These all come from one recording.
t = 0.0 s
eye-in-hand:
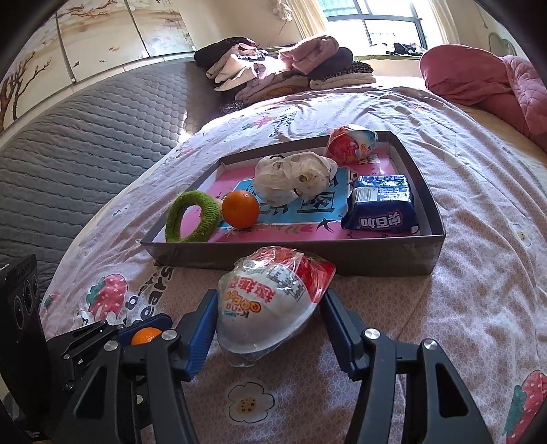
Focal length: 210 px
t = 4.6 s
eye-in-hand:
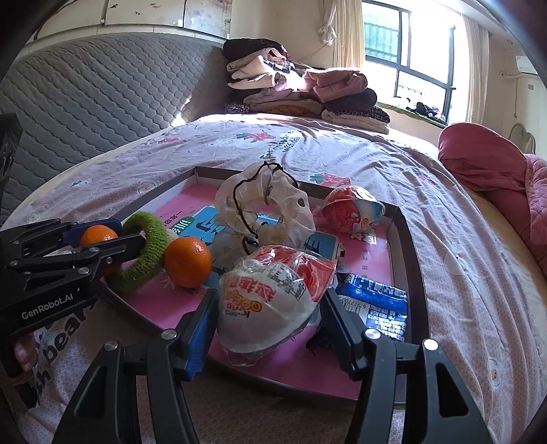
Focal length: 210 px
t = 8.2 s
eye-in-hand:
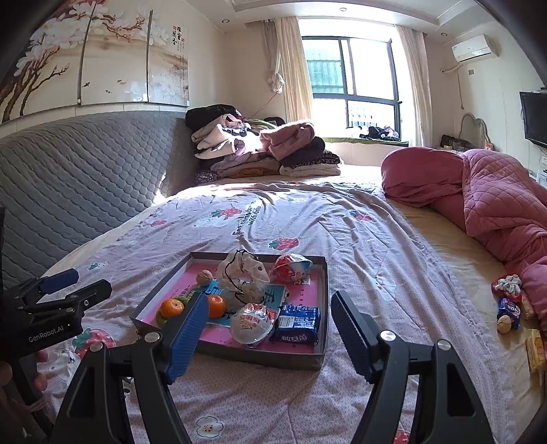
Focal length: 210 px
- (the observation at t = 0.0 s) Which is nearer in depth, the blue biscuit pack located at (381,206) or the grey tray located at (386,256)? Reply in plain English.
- That would be the grey tray.
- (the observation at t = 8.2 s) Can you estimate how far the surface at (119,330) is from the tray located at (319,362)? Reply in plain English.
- Straight line: 33.4 centimetres.
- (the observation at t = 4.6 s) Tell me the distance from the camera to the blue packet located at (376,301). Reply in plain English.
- The depth is 11.8 centimetres.
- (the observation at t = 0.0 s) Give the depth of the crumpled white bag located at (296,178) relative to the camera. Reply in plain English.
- Approximately 18.4 centimetres.
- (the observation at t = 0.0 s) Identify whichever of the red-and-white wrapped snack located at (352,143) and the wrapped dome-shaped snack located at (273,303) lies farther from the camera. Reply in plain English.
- It's the red-and-white wrapped snack.
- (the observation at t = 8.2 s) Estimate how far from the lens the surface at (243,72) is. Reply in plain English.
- I'd estimate 218.5 centimetres.
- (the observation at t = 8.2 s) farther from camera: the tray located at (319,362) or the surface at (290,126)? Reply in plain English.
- The surface at (290,126), I'd say.
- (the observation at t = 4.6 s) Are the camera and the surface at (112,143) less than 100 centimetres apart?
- yes
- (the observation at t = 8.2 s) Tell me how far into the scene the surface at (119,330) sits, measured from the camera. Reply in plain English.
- I'd say 27.5 centimetres.
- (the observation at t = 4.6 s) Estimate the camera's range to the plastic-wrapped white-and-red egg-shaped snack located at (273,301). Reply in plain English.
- Estimated at 9.0 centimetres.
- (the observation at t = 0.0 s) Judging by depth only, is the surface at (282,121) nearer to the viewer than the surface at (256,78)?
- yes
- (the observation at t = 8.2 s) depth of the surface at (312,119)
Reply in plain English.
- Roughly 231.6 centimetres.
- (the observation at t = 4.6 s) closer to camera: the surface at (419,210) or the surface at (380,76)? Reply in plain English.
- The surface at (419,210) is closer.
